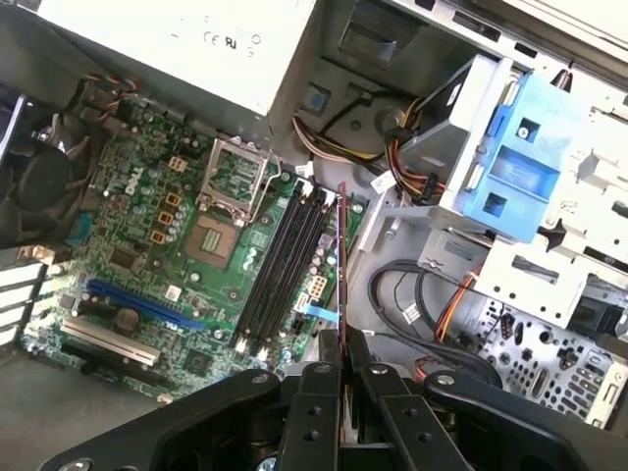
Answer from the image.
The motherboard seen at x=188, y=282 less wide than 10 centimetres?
no
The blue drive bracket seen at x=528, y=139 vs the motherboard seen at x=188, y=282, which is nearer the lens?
the blue drive bracket
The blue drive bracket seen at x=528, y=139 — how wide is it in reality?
4.4 centimetres
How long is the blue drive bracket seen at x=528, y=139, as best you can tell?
8.1 centimetres
